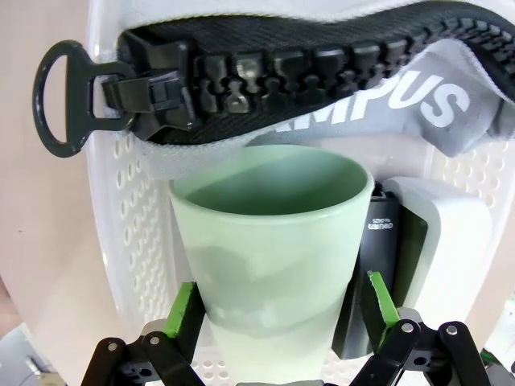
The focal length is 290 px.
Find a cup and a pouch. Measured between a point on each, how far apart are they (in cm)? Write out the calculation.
Cup: pixel (274, 242), depth ≈ 8.7 cm
Pouch: pixel (419, 100), depth ≈ 14.1 cm
Gap across the image ≈ 11.0 cm
Depth gap = 14.1 - 8.7 = 5.4 cm
Straight-line distance = √(gap across the image² + depth gap²) = √(11.0² + 5.4²) = 12.3 cm
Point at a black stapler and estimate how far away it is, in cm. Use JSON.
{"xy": [386, 242], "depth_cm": 16.1}
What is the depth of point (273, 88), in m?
0.06
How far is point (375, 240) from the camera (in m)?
0.16
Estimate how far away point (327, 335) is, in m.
0.12
